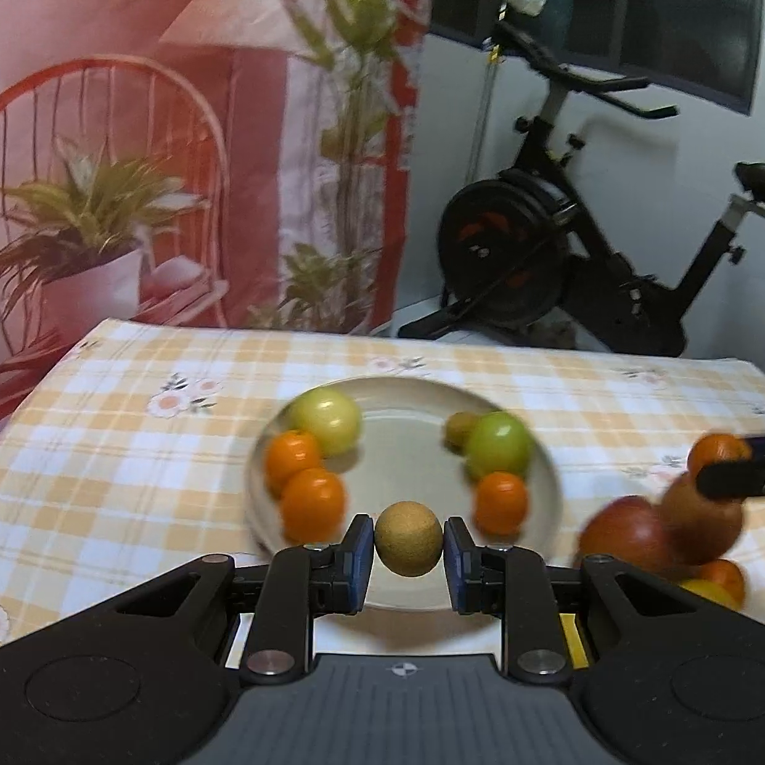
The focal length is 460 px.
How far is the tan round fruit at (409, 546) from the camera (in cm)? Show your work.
Real size: about 2.5 cm
Edges: (409, 501), (409, 577)
Apparent size = 577 - 501 = 76 px
Distance from the camera = focal length * real size / apparent size = 460 * 2.5 / 76 = 15.1 cm
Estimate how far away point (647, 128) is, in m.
1.085
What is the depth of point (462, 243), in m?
1.416
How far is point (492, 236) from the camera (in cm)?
133.1
